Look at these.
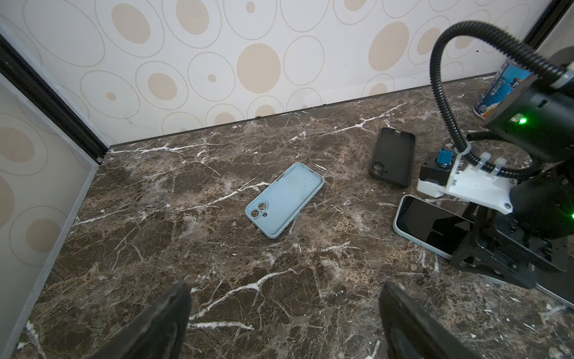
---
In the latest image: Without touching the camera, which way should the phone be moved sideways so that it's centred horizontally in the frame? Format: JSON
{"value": "left"}

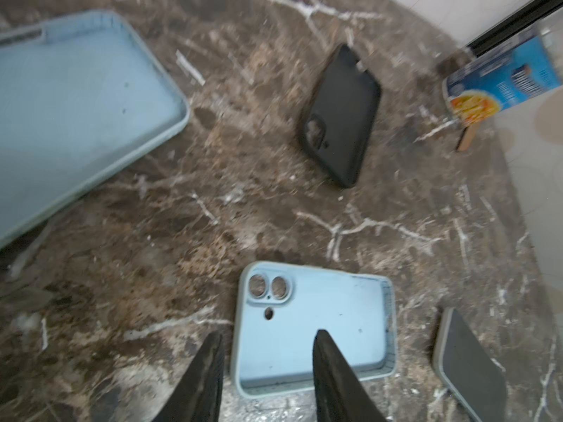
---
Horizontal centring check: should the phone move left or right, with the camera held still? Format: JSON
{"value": "left"}

